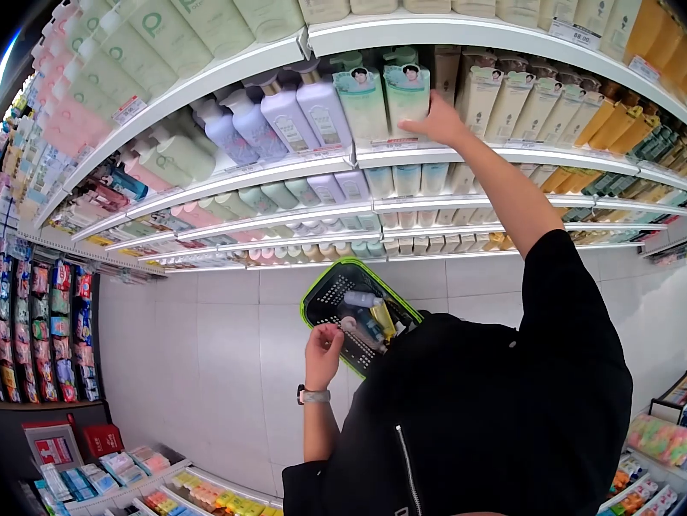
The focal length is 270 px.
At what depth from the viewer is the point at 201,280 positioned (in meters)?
1.690

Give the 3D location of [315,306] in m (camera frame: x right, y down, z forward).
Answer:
(-0.128, 0.224, 1.209)

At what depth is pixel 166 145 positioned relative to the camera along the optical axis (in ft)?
1.615

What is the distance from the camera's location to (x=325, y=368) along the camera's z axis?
490mm

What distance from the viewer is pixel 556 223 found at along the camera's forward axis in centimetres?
29.7

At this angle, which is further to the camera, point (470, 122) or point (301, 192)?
point (301, 192)

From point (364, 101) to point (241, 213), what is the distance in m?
0.613

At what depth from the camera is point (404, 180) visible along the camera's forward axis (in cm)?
73.8

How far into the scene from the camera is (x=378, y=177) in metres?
0.714

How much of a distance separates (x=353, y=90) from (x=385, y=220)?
708 mm

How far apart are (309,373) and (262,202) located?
563 mm

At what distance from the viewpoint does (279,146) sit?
1.821 feet

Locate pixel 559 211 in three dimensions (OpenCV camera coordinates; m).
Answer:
(0.841, -0.188, 0.766)

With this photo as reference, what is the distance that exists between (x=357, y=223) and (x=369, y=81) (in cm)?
73.5

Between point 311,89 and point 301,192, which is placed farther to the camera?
point 301,192

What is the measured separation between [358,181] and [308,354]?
478 millimetres

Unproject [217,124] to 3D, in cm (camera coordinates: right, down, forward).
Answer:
(-27.6, -28.8, 47.3)

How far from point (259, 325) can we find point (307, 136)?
1.342m

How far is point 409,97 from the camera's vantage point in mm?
402

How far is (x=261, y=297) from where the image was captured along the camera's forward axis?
161.2 cm
